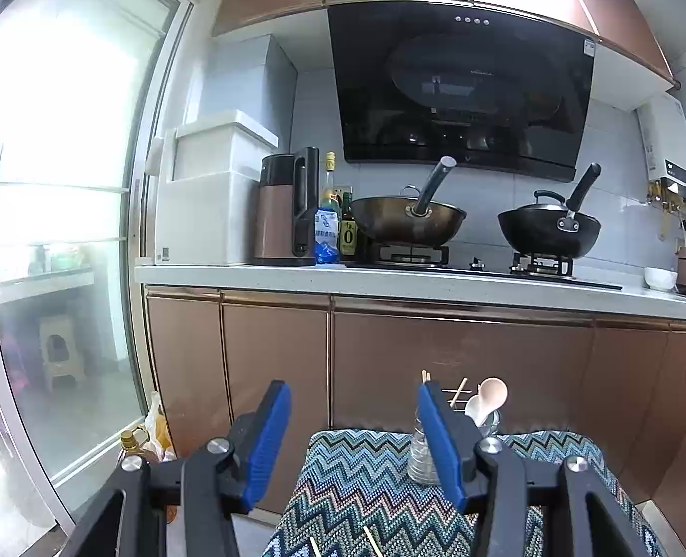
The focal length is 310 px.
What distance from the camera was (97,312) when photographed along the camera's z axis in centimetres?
74.8

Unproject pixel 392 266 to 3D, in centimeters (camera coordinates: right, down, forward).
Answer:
(12.0, -2.9, 73.2)

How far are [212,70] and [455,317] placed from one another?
3.775ft

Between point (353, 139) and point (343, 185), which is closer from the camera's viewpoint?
point (353, 139)

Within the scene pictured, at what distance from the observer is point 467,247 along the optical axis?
42.12 inches

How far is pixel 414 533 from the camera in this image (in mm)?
311

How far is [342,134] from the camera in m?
1.015

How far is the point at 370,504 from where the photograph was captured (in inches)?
14.82

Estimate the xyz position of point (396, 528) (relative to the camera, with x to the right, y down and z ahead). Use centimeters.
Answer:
(7.4, 35.4, 32.5)

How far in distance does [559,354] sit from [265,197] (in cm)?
71.9

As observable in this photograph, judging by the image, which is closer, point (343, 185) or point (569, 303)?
point (569, 303)

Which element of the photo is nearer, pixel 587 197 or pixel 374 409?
pixel 374 409

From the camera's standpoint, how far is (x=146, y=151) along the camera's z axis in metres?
0.831

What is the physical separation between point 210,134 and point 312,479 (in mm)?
763

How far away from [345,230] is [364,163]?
290mm

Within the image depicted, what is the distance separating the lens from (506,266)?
104.1 cm

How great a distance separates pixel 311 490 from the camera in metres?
0.399

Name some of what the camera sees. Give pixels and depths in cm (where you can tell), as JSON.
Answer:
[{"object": "cloth", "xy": [369, 499], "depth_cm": 38.9}, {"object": "spoons", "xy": [488, 395], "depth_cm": 42.5}, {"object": "oil bottle", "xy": [132, 444], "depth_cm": 62.2}, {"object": "holder", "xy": [421, 457], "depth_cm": 41.4}, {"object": "glass sliding door", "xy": [60, 269]}]
